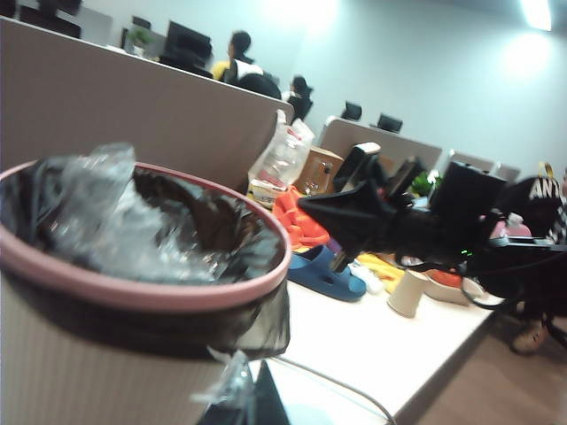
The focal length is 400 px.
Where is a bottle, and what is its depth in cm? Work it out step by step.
Position in the image: (279, 163)
Opposite edges: (262, 153), (301, 171)
Apparent size = sqrt((301 - 262)^2 + (171 - 153)^2) = 43 px
True size: about 12.4 cm
Distance = focal length * true size / apparent size = 400 * 12.4 / 43 = 115.3 cm
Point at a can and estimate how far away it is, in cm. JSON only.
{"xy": [89, 382], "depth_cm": 27.1}
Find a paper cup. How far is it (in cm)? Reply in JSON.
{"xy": [407, 293], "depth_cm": 97.7}
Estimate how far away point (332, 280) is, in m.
0.93
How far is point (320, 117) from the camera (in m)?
5.84
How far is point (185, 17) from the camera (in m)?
4.92
